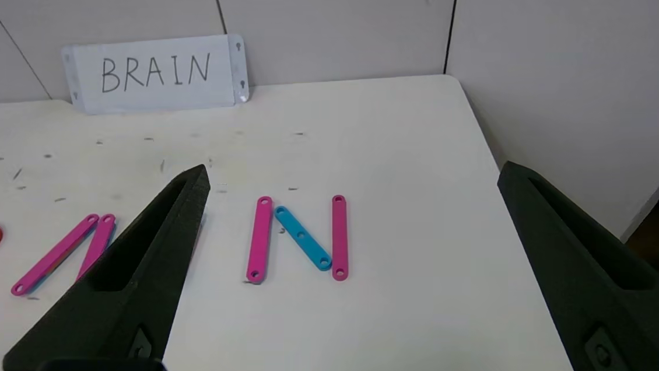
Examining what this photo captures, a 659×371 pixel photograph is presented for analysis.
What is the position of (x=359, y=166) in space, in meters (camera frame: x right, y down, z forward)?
(0.044, -0.028, 0.562)

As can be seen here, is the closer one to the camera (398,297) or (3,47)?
(398,297)

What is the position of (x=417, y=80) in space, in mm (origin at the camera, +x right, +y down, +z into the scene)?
(167, -199, 724)

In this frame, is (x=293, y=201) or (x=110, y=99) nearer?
(x=293, y=201)

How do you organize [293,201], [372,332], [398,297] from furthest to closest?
[293,201] > [398,297] > [372,332]

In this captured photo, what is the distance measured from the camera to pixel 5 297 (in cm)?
43.9

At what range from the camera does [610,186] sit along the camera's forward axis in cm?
52.3

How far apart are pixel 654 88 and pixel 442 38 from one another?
34.1cm

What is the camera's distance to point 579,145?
1.807 feet

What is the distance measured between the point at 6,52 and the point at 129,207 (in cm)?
46.7

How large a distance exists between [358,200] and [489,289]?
0.193 m

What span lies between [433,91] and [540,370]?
19.13 inches

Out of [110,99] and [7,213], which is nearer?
[7,213]

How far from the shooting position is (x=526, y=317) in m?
0.383

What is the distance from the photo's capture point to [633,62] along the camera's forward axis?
454mm

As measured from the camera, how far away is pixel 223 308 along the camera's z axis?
412 millimetres

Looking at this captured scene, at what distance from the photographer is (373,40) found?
0.696 meters

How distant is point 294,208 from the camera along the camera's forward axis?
510 millimetres

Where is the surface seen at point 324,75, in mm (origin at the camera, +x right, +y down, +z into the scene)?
(-10, -212, 738)

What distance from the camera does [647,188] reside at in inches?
18.88

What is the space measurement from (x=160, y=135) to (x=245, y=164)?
18.7 centimetres

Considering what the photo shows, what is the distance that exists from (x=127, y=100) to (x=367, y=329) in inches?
24.30

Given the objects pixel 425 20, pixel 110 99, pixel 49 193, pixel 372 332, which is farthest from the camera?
pixel 110 99
